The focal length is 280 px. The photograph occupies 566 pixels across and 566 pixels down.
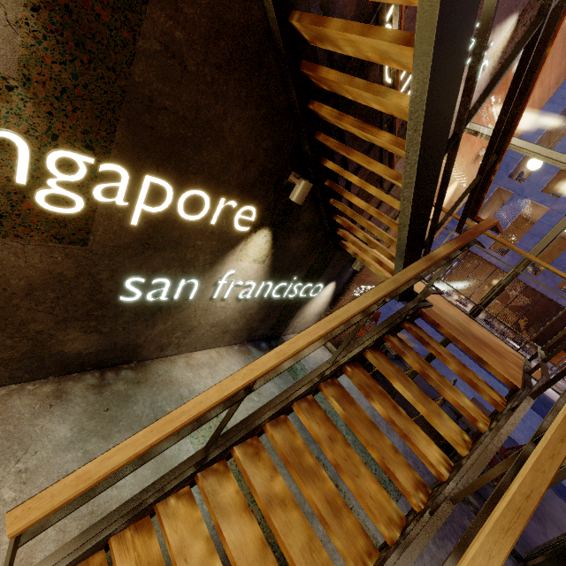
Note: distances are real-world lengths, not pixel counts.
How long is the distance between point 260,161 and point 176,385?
2.80 metres

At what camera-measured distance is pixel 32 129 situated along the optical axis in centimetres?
166

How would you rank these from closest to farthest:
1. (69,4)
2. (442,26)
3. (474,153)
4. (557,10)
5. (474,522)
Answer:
(442,26)
(474,522)
(69,4)
(557,10)
(474,153)

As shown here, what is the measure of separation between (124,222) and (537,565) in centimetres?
657

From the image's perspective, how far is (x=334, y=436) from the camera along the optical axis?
7.72ft

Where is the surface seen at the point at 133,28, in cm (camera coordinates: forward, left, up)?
(165, 87, 148)

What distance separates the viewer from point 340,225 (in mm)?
3934

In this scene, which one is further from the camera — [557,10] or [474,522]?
[557,10]

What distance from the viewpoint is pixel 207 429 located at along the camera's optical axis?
3258mm

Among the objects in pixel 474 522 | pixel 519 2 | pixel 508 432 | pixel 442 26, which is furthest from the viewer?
pixel 519 2

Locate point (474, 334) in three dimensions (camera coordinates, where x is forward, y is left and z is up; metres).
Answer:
(3.49, -2.36, -0.64)

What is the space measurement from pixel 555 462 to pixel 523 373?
220 centimetres

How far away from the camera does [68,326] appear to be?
8.63 feet

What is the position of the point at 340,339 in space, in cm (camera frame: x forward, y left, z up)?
(667, -134, -132)

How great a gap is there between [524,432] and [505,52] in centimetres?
992

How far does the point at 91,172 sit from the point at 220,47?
1.25 m

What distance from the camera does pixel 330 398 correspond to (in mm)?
2496

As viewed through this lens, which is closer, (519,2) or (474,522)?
(474,522)

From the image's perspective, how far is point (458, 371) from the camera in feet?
8.93

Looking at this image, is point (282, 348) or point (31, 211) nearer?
point (282, 348)

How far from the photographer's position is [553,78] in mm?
5480

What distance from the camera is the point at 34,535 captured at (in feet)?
4.15

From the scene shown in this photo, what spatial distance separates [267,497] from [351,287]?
462 cm
